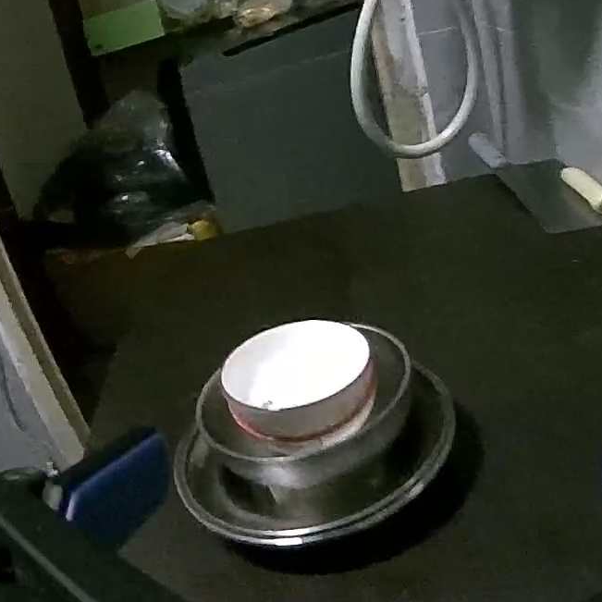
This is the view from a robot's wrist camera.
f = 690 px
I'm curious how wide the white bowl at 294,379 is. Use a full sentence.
Measured across, the white bowl at 294,379 comes to 8.3 centimeters.
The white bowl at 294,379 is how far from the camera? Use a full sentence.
The depth at the white bowl at 294,379 is 36.9 centimeters.
